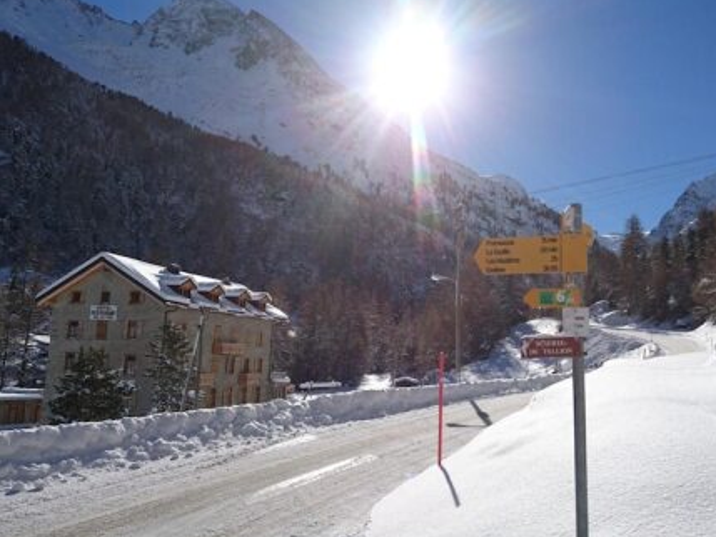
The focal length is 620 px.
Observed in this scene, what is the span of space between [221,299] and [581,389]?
41915 mm

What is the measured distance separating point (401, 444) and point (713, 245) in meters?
71.4

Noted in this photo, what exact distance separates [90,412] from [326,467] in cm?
1846

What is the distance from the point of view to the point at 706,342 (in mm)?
50569

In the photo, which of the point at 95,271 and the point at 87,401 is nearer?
the point at 87,401

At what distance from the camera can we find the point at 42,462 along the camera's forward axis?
11.4 meters

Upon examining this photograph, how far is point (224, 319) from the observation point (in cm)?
4427

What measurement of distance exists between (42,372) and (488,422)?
7143cm

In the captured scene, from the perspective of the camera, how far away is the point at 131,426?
14082mm

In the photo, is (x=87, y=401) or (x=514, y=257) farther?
(x=87, y=401)

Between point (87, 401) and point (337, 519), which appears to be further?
point (87, 401)

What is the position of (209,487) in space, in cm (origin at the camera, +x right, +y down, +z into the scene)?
(-234, 349, 1000)

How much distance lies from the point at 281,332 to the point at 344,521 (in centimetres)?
6535

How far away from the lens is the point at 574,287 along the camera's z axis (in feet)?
15.0

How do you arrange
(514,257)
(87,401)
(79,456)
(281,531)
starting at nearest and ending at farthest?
(514,257) → (281,531) → (79,456) → (87,401)

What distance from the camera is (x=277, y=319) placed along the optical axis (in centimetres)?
4986

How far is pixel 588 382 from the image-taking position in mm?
14194

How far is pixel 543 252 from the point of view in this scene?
474 centimetres

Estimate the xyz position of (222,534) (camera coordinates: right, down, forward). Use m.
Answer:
(-1.58, 3.14, 7.41)

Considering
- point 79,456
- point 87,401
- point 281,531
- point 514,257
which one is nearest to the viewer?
point 514,257

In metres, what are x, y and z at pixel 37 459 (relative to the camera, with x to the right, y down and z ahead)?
(-5.73, 3.44, 11.52)

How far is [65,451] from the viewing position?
12208mm

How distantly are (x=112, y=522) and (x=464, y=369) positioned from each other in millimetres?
71394
